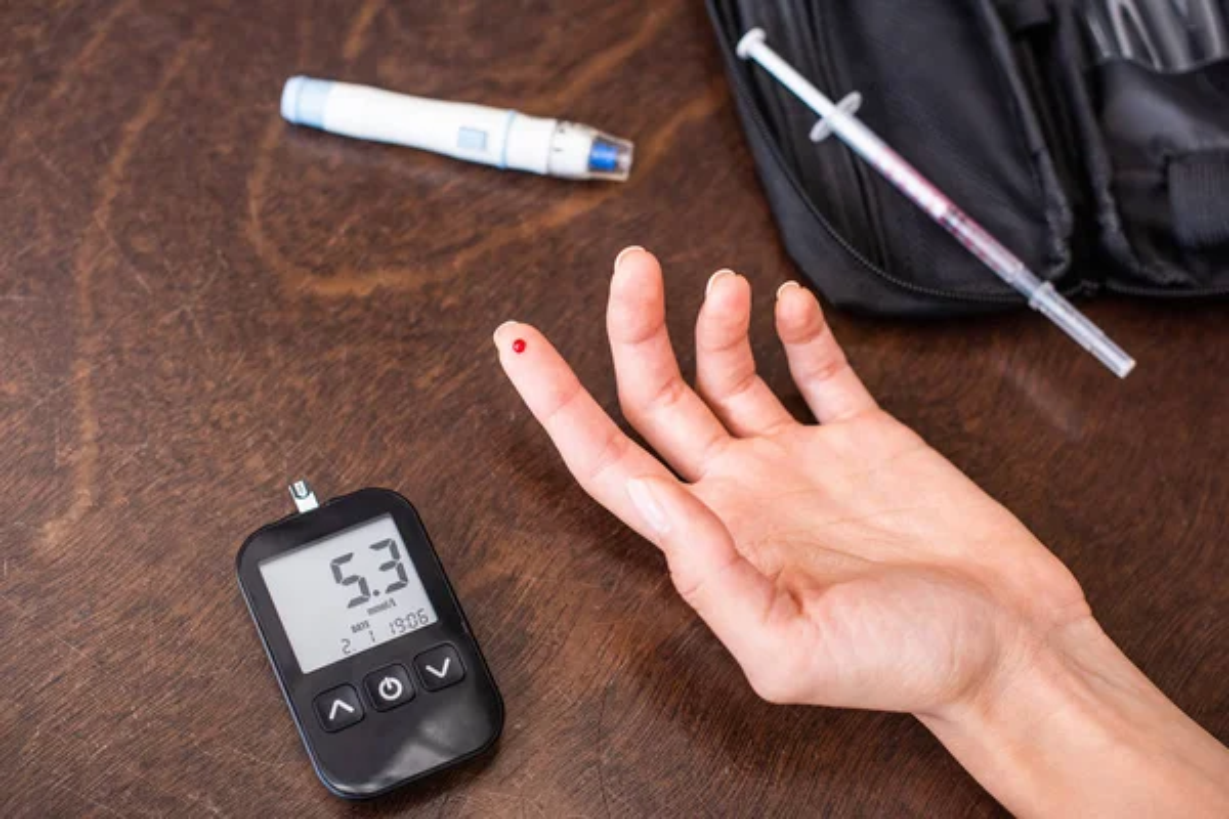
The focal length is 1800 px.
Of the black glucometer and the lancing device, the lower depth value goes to the black glucometer.
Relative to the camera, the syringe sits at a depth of 54.1 centimetres.
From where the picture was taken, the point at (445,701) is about 45.9 centimetres away.
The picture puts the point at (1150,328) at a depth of 54.5 centimetres.
